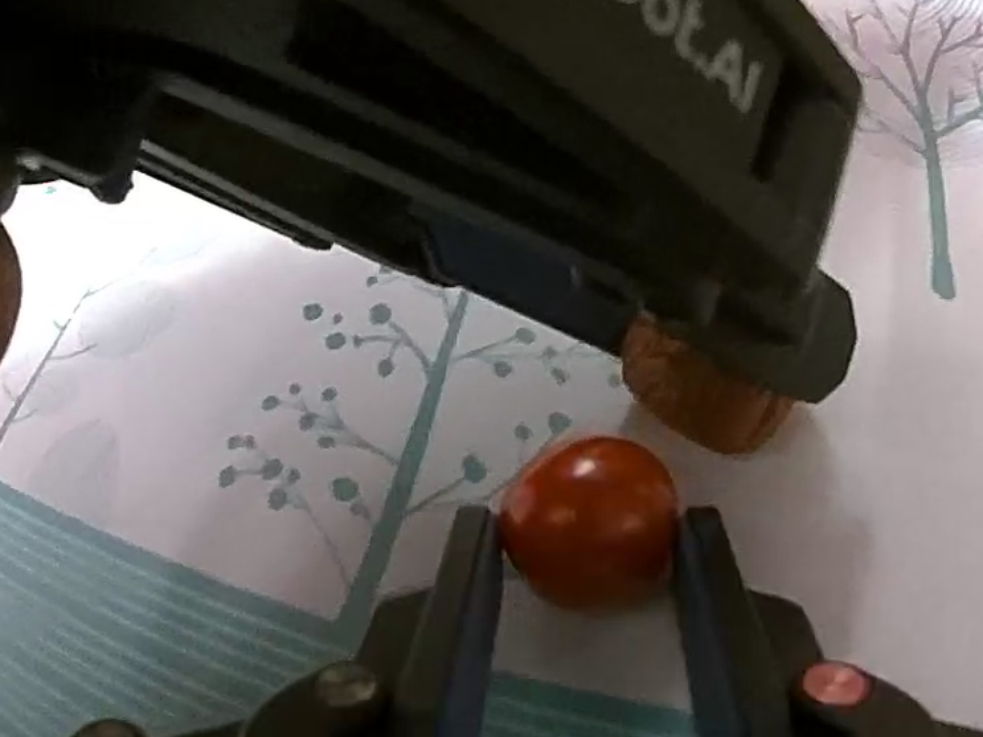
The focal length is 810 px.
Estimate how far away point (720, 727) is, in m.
0.080
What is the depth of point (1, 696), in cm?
13.0
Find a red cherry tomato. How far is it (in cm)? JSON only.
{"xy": [593, 510], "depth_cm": 11.2}
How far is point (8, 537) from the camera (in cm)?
15.7
